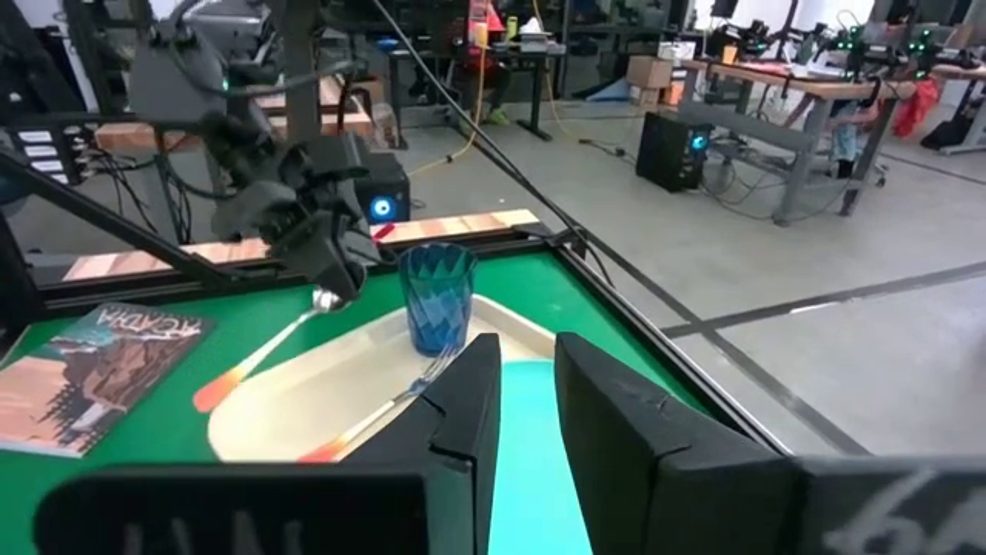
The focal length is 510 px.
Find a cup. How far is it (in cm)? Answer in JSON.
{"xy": [436, 267], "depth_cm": 59.6}
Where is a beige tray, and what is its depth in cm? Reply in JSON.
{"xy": [296, 406], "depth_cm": 51.9}
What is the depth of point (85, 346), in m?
0.584
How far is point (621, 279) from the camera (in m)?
2.522
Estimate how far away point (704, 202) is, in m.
3.479
